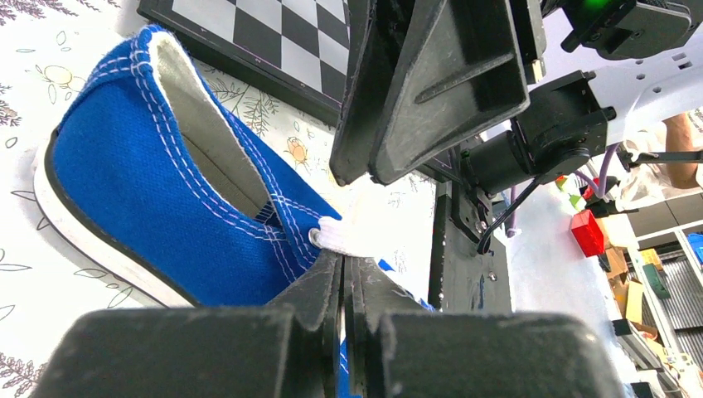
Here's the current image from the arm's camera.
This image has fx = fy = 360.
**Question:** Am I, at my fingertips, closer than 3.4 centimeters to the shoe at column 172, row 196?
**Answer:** no

